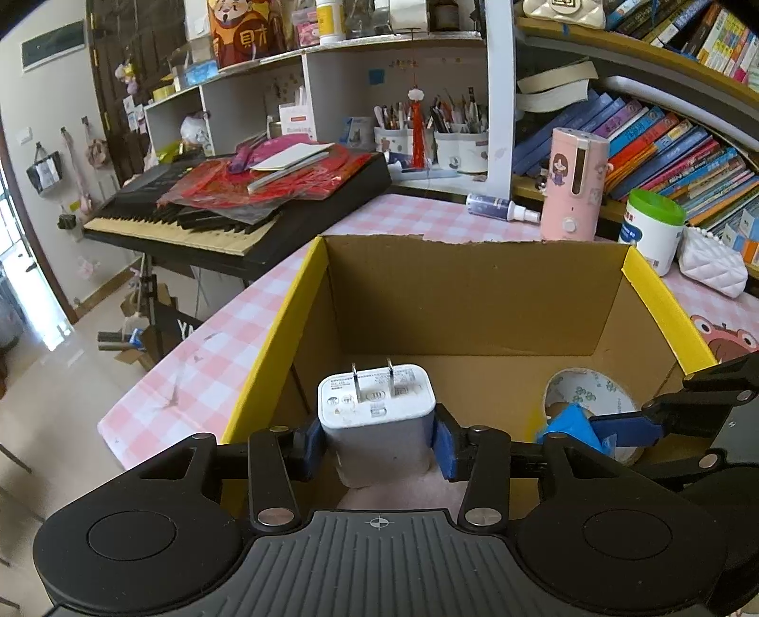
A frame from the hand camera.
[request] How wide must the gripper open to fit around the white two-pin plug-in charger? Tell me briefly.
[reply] Around 38 mm across.
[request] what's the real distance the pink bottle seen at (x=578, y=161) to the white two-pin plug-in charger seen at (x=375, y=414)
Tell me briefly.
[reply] It comes to 426 mm.
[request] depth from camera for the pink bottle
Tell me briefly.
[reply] I'd say 365 mm.
